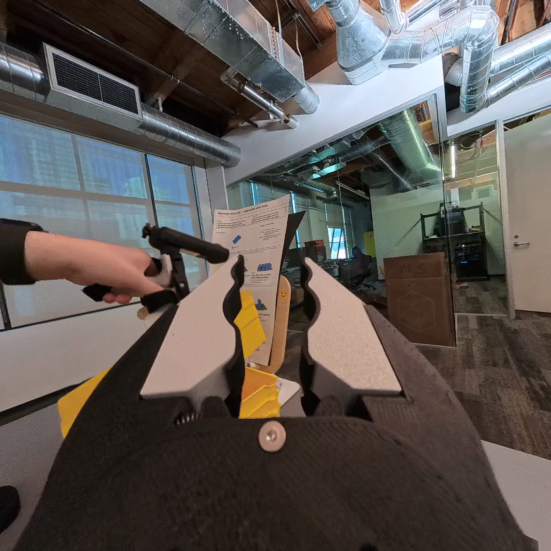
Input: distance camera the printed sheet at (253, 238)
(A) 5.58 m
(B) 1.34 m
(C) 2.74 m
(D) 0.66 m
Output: D
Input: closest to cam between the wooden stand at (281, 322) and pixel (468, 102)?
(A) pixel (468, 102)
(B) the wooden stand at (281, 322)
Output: B
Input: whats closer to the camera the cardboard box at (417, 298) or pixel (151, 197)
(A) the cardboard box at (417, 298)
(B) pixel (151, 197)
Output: A
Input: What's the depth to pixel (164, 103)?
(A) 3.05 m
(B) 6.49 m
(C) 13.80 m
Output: A
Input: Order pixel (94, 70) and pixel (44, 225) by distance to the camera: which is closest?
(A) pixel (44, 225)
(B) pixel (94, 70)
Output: B
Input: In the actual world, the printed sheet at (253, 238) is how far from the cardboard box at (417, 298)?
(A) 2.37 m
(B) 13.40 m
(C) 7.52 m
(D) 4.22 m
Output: A
